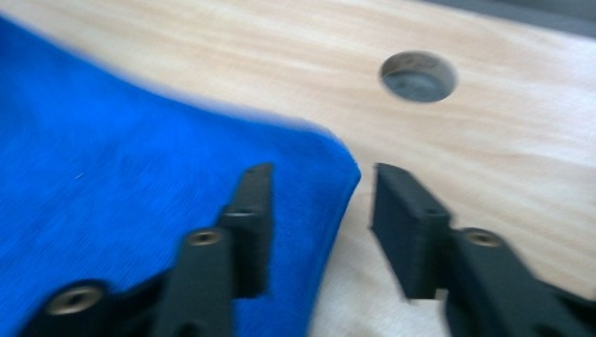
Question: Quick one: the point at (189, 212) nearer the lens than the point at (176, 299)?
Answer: Nope

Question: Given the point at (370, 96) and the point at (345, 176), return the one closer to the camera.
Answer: The point at (345, 176)

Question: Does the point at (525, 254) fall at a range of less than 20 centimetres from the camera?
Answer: Yep

